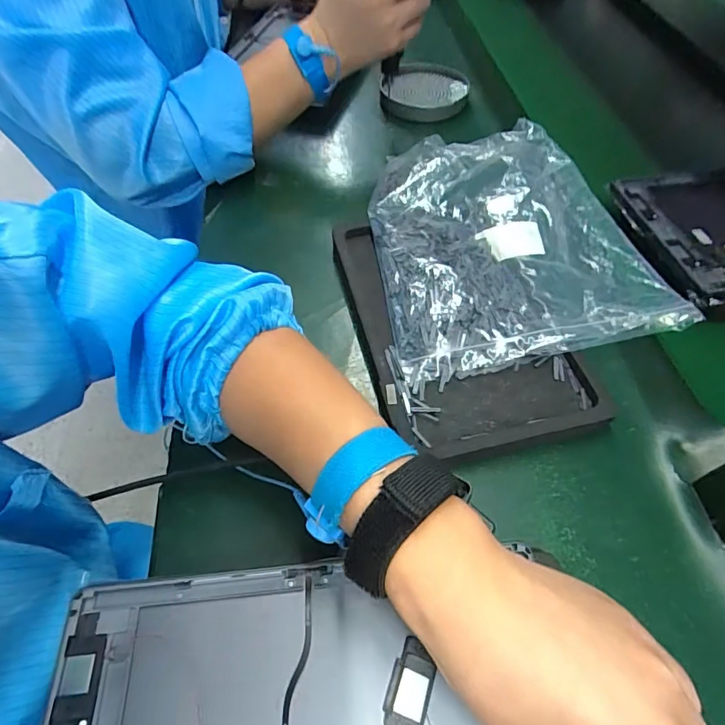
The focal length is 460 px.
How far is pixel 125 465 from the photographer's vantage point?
1.044 meters

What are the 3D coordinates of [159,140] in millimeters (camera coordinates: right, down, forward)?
(-197, -216, 452)

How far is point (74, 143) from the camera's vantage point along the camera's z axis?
45.2 cm

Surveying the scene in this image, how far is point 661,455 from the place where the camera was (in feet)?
1.066

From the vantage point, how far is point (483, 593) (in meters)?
0.174

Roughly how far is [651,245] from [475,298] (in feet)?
0.653

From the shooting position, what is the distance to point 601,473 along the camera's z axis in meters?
0.323

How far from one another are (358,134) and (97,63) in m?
0.278

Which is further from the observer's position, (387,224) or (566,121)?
(566,121)

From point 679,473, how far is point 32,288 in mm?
387

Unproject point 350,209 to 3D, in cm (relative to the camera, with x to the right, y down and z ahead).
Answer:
(-1.4, -18.2, 55.2)

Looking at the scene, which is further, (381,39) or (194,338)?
(381,39)

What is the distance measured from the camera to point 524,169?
474 millimetres

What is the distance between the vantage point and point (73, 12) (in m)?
0.396

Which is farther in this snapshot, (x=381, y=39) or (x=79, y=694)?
(x=381, y=39)

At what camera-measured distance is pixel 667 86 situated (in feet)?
3.329

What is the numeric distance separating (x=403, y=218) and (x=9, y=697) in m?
0.416

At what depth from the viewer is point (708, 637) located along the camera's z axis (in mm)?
265

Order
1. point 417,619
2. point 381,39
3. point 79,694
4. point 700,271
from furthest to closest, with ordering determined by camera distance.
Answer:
point 381,39 > point 700,271 > point 79,694 > point 417,619

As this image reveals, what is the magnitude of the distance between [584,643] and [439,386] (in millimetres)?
199

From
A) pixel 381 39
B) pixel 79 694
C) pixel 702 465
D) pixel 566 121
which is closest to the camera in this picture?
pixel 79 694

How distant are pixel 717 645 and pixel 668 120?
4.077 feet

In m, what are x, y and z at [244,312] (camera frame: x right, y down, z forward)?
(-0.060, -0.026, 0.236)
